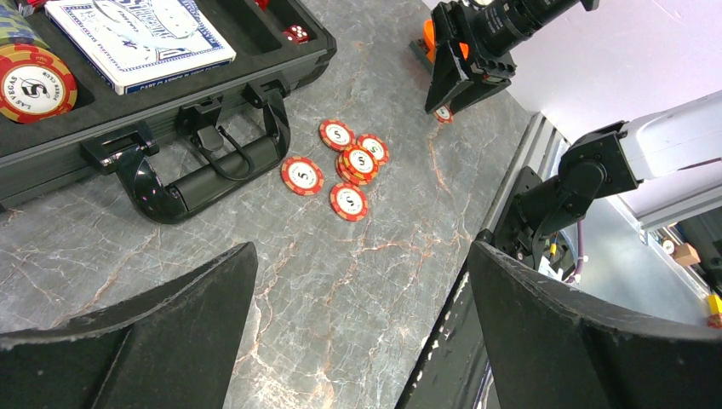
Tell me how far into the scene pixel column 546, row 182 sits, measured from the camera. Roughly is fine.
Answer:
Approx. 45 cm.
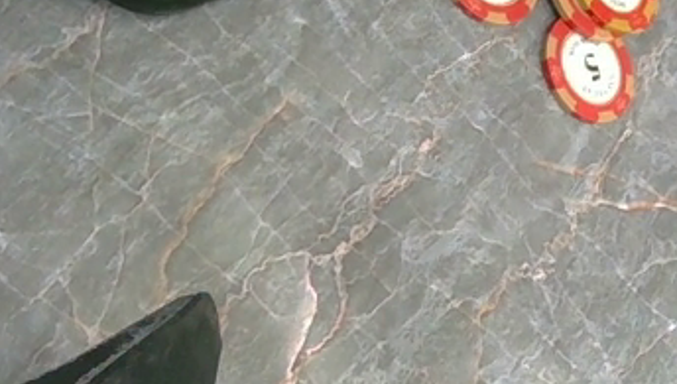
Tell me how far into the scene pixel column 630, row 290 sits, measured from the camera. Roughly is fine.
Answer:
Approx. 28 cm.
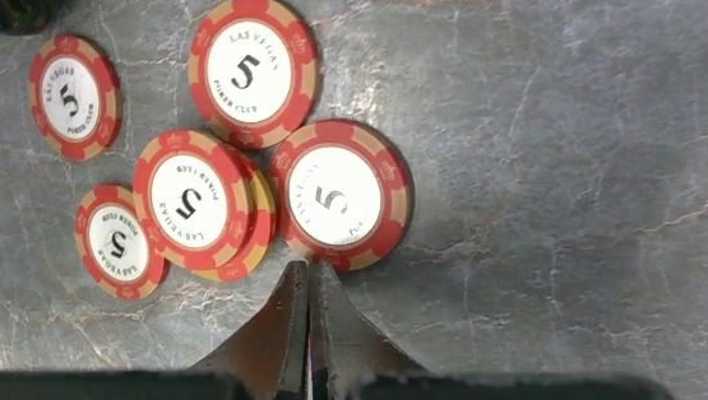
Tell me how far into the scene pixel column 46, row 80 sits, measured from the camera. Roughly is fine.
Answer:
Approx. 17 cm.
